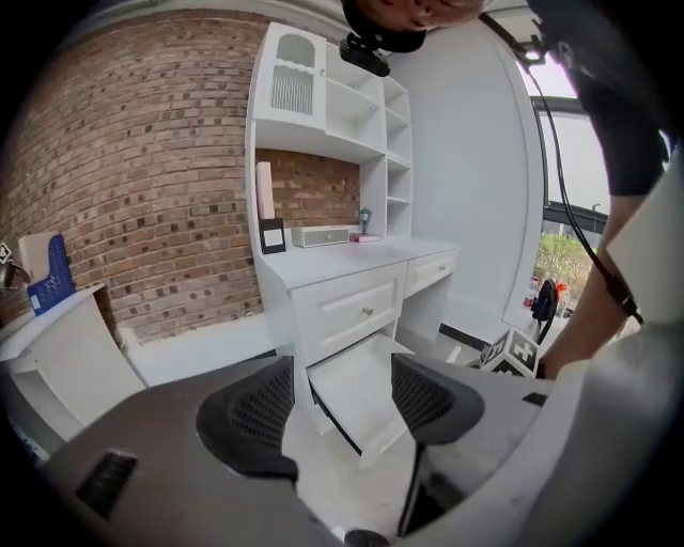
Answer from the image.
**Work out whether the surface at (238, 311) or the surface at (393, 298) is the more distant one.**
surface at (238, 311)

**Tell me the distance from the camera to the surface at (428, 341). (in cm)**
113

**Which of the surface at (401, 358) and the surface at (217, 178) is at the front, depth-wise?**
surface at (401, 358)

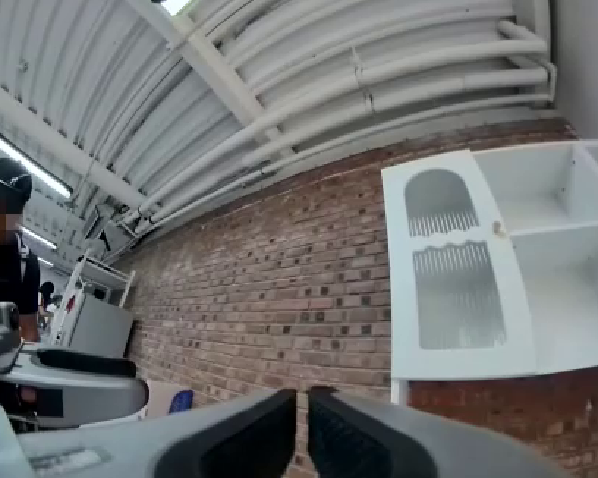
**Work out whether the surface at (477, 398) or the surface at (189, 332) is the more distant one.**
surface at (189, 332)

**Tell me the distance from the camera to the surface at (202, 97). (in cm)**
150

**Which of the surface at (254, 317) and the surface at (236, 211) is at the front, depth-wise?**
surface at (254, 317)

